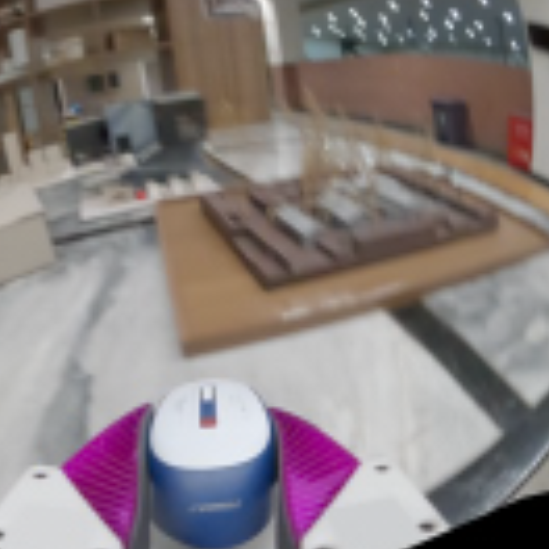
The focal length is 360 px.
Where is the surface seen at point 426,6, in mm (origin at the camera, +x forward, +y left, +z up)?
(4196, -2761, 4207)

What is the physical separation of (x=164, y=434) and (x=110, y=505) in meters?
0.044

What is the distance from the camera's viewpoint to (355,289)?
0.374 metres

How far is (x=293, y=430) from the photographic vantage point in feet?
0.432

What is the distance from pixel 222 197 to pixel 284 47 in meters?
7.392

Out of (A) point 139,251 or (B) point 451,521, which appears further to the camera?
(A) point 139,251

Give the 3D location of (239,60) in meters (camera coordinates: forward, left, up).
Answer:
(2.482, 0.200, 1.665)

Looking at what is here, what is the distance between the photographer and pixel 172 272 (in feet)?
1.362

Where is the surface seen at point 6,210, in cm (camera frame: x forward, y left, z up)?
(47.9, 43.9, 11.1)

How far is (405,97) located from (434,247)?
5.267 metres

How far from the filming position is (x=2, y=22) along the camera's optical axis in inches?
64.28

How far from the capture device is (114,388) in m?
0.272

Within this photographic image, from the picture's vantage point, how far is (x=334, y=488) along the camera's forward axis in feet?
0.307

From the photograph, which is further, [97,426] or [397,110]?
[397,110]

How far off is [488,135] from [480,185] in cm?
400.0

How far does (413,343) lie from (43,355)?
1.176 feet

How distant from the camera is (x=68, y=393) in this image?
0.864 feet

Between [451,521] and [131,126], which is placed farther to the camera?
[131,126]

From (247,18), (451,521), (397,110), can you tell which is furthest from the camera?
(397,110)

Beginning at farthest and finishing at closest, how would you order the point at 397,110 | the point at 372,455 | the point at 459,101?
the point at 397,110 → the point at 459,101 → the point at 372,455

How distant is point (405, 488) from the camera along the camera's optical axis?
88mm

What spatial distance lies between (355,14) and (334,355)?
7651 millimetres

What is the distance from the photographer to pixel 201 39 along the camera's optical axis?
2297 millimetres
